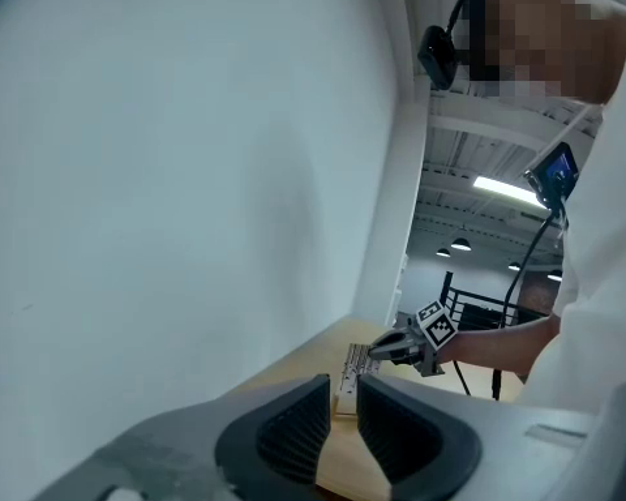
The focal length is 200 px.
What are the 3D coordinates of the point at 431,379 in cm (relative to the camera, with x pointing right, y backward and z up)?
(39.4, -51.0, -42.9)

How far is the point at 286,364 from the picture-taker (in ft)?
1.883

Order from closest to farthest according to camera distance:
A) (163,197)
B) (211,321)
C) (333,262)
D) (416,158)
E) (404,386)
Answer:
(404,386)
(163,197)
(211,321)
(333,262)
(416,158)

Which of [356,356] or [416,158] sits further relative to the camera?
[416,158]

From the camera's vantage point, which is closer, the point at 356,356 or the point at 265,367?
the point at 356,356

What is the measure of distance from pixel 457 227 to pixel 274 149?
3836mm

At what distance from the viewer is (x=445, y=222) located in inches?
124.83

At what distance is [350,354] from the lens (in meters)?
0.402

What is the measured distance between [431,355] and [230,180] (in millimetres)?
538

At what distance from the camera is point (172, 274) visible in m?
0.286

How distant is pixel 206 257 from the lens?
1.114 feet

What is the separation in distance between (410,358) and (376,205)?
118.6 cm

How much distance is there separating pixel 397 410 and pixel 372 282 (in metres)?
1.342

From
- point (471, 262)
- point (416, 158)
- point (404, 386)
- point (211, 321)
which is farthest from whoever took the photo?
point (471, 262)

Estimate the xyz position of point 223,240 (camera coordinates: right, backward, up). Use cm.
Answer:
(-17.0, -36.6, 2.1)

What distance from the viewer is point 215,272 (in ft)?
1.184

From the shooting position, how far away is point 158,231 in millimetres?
256

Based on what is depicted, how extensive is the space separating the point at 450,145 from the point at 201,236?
2.887 meters

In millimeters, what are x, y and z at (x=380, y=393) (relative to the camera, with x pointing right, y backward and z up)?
(30, -73, -65)

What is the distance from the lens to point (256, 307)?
1.567 ft

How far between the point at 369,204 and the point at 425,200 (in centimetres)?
275.7

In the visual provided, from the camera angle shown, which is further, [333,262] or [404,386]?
[333,262]

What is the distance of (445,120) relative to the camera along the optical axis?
146.1 cm
